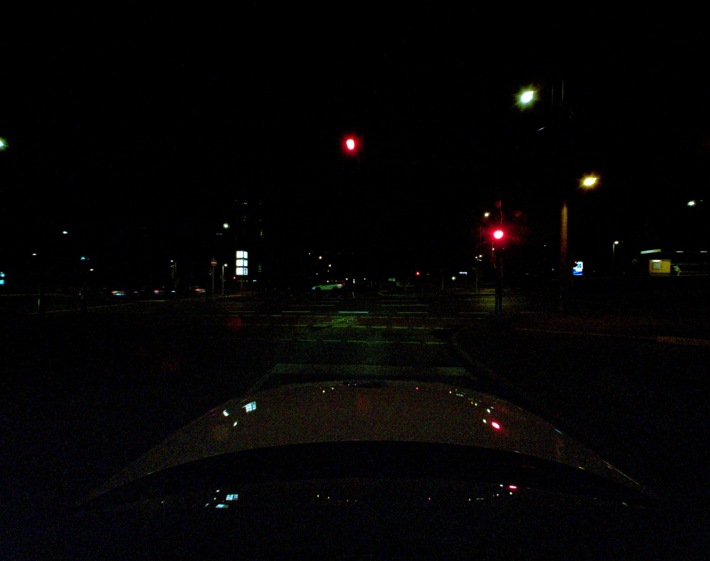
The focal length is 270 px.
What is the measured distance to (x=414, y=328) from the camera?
8.94 m

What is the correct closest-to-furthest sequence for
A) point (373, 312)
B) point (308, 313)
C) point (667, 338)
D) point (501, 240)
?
point (667, 338) → point (501, 240) → point (308, 313) → point (373, 312)

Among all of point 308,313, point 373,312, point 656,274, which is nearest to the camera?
point 308,313

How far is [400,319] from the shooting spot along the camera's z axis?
35.5ft

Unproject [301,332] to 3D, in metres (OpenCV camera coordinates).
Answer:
(-1.77, 1.59, 8.00)

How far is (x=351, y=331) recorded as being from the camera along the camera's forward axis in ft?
26.8

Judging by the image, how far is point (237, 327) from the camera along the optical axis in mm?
8999

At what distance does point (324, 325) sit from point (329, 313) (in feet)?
11.4

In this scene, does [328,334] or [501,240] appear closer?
[328,334]

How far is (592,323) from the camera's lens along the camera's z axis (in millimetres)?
8268

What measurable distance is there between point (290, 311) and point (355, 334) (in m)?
6.88

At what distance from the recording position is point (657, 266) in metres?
31.8

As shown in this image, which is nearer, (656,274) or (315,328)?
(315,328)

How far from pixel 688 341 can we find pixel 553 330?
2473mm

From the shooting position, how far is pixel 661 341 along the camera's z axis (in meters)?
5.86

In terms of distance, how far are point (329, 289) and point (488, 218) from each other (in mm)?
32266

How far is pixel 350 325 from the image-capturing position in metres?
9.31

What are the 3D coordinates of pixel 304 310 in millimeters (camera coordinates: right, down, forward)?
(-3001, 1668, 14300)

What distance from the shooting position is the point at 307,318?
11.0 meters

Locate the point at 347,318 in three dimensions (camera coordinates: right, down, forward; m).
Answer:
(-0.53, 1.62, 10.94)

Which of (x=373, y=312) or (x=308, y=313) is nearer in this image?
(x=308, y=313)

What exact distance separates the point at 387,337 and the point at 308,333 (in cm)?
241

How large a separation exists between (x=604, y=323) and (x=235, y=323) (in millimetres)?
12373
